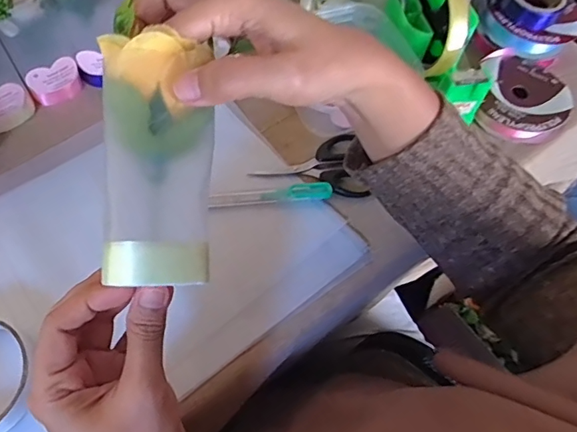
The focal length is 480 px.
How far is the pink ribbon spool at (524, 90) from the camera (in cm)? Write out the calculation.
Opposite edges: (480, 106), (573, 106)
Real size: about 9.2 cm
Size in the image = 573 - 480 = 93 px
Depth = focal length * real size / size in the image = 480 * 9.2 / 93 = 47.5 cm
